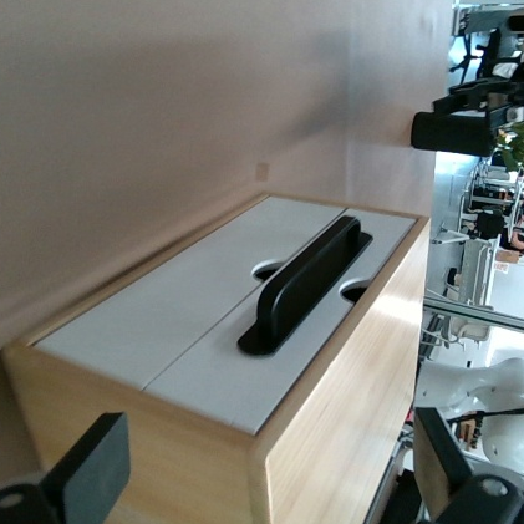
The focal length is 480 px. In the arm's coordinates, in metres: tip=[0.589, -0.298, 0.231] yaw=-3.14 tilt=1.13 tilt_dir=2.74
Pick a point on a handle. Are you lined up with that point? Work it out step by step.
Handle: pixel (304, 281)
Where the gripper would land if it went straight down: left of the image
Gap right in the image: about 0.168 m
Gap up in the image: about -0.058 m
Image right, in the arm's axes = (cos(yaw), sin(yaw)) = (cos(-3.14), sin(-3.14)) = (-1.000, -0.002)
Image up, in the arm's axes = (-sin(yaw), cos(yaw)) = (0.002, -1.000)
Move = gap right * image right + gap up * image up = 0.168 * (-1.000, -0.002) + (-0.058) * (0.002, -1.000) = (-0.168, 0.058) m
Goal = tip + move = (0.589, -0.298) + (-0.168, 0.058) = (0.421, -0.240) m
Distance to move = sqrt((-0.168)^2 + 0.058^2) = 0.178 m
Lined up (within 0.02 m)? 0.178 >= 0.02, so no
